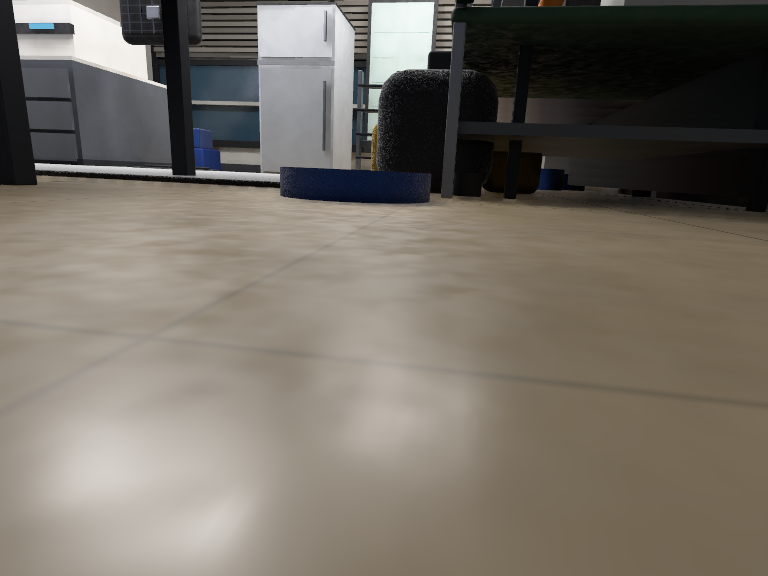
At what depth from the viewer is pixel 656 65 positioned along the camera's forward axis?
184.2 centimetres

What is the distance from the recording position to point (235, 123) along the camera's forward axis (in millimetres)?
6810

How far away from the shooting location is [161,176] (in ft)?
5.69

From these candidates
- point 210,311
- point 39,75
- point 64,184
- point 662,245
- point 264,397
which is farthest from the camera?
point 39,75

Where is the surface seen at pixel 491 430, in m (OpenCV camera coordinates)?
(0.032, 0.043, 0.136)

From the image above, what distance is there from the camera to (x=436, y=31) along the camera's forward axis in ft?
19.11

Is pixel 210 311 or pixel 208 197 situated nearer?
pixel 210 311

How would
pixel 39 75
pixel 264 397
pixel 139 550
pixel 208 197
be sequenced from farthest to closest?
pixel 39 75 > pixel 208 197 > pixel 264 397 > pixel 139 550

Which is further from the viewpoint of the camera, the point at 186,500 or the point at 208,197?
the point at 208,197

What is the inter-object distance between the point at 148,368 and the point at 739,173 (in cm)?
207.1

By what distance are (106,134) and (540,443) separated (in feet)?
16.07

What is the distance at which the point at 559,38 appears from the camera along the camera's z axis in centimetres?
155.3

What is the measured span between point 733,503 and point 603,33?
5.740ft

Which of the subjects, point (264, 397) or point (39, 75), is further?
point (39, 75)

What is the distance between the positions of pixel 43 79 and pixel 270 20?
239.4 centimetres

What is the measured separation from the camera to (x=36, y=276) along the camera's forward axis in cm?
28.9

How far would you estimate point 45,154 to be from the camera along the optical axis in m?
3.85

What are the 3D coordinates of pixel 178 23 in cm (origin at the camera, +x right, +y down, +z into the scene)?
(-81.1, -104.4, 178.9)

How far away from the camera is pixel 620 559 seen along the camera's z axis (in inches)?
3.61

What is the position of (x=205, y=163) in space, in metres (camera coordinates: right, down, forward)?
(-2.270, -1.583, 5.765)

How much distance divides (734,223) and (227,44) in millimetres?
7028

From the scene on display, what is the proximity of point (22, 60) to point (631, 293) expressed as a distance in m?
5.00

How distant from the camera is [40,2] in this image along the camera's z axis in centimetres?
399.3
